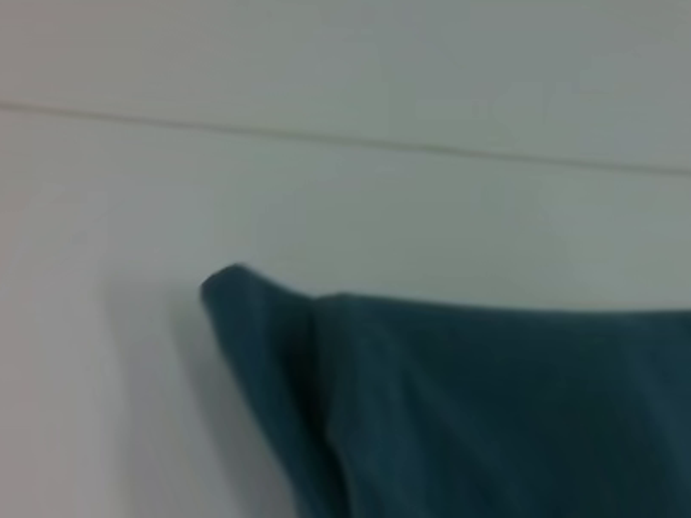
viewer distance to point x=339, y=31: 382mm
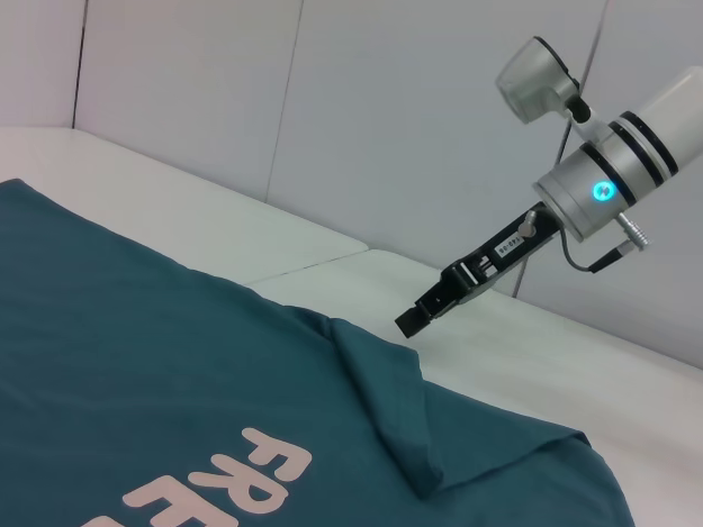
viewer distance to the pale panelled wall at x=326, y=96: 921mm
